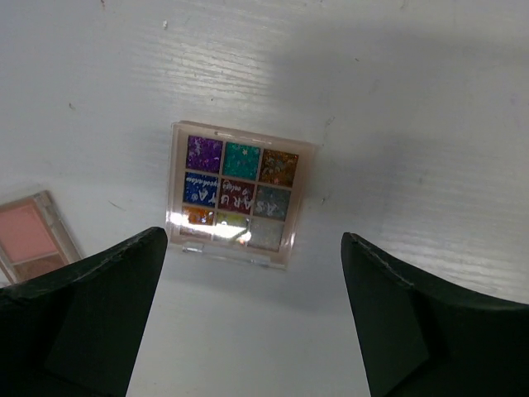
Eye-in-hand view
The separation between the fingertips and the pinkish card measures 0.138 meters.
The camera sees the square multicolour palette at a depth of 0.174 meters.
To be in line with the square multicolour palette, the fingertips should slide 0.007 meters to the left.
